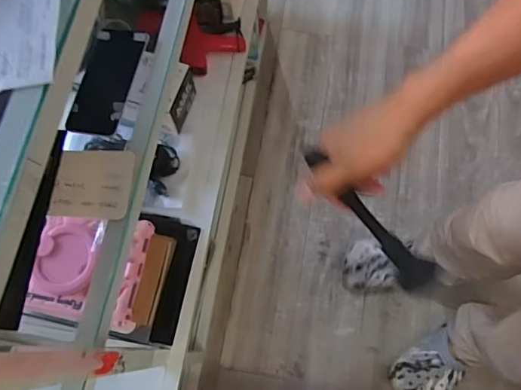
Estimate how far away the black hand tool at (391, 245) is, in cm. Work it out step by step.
Edges: (303, 153), (431, 282)
Physical span across the line of sight ≈ 18.9 cm
Span in the image = √((431 - 303)² + (282 - 153)²) = 182 px
Focal length ≈ 490 px
Distance = focal length × physical span / span in the image = 490 × 18.9 / 182 = 50.9 cm
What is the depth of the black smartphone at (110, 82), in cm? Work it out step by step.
Edges: (125, 30), (89, 134)
Physical span across the line of sight ≈ 14.5 cm
Span in the image = √((125 - 89)² + (134 - 30)²) = 110 px
Distance = focal length × physical span / span in the image = 490 × 14.5 / 110 = 64.6 cm
